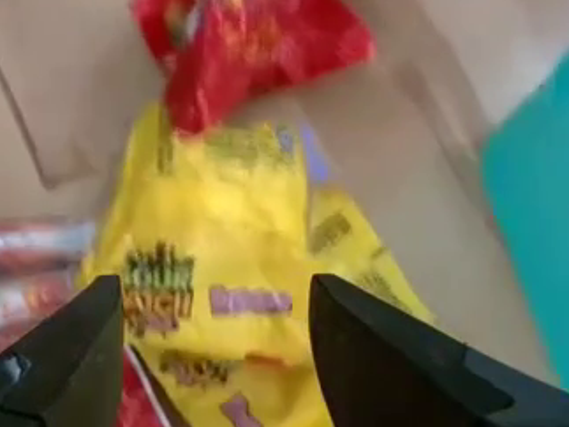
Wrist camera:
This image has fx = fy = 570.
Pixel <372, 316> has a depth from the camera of 9 cm.
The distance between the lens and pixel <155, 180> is 15 cm.
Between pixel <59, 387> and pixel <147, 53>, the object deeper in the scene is pixel <147, 53>.
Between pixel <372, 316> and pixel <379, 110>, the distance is 12 cm.
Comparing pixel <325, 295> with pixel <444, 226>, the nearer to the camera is pixel <325, 295>.
